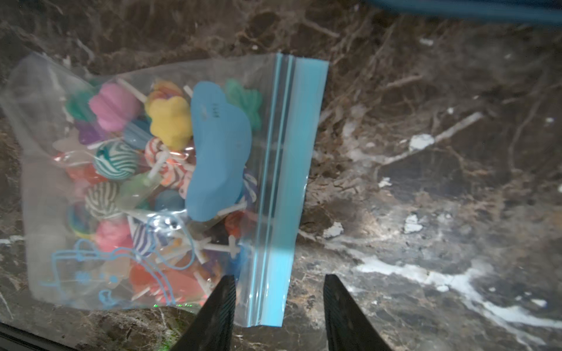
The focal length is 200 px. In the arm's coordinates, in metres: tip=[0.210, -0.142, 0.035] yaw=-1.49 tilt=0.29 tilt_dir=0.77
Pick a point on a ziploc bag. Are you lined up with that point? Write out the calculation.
Ziploc bag: pixel (166, 156)
Spot straight below the gripper: (286, 253)
Gap right in the image: about -0.060 m
Gap up in the image: about 0.057 m
Image right, in the arm's axes = (cos(yaw), sin(yaw)) = (cos(-1.49), sin(-1.49)) = (0.081, -0.997)
Image up, in the arm's axes = (-sin(yaw), cos(yaw)) = (0.997, 0.081)
Move = gap right * image right + gap up * image up = -0.060 * (0.081, -0.997) + 0.057 * (0.997, 0.081) = (0.052, 0.064) m
Target = tip + move = (0.210, -0.142) + (0.052, 0.064) = (0.262, -0.078) m
Length of the move = sqrt(0.052^2 + 0.064^2) = 0.082 m
Lined up (within 0.02 m)? 0.082 >= 0.02, so no
